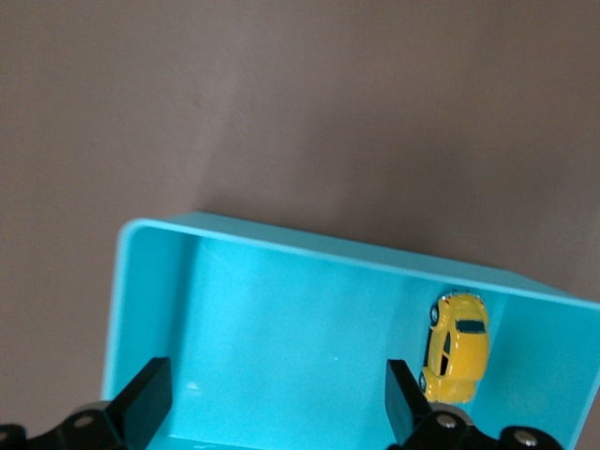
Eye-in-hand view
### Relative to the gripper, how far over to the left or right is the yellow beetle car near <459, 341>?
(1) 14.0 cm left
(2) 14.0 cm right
2

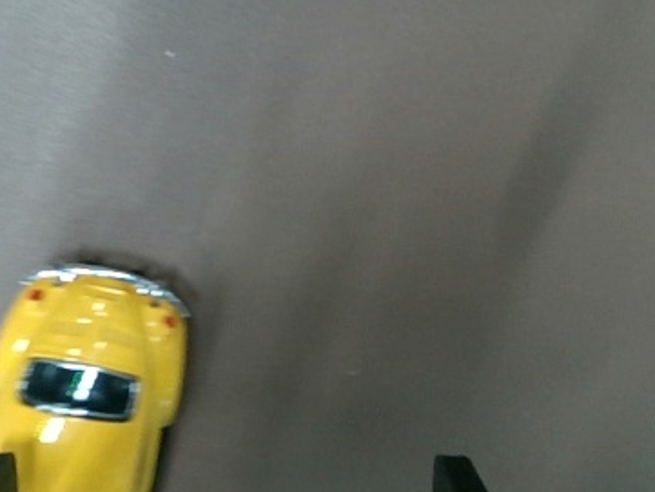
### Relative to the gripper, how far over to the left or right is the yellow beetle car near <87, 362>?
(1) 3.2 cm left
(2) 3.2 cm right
1

